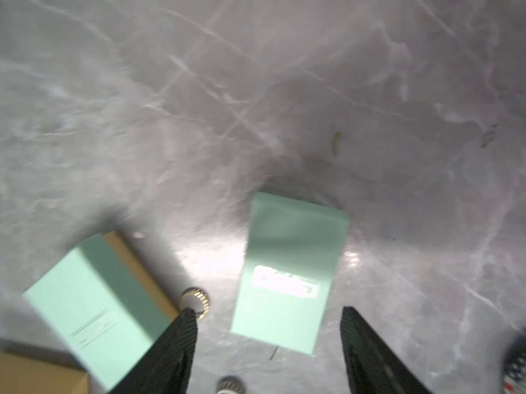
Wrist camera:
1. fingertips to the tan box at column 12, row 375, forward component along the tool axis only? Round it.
3 cm or so.
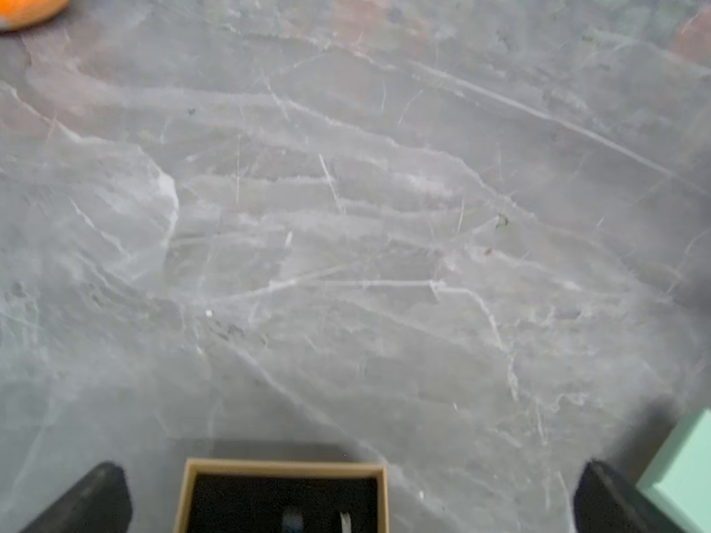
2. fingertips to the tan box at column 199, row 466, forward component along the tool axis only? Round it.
5 cm or so.
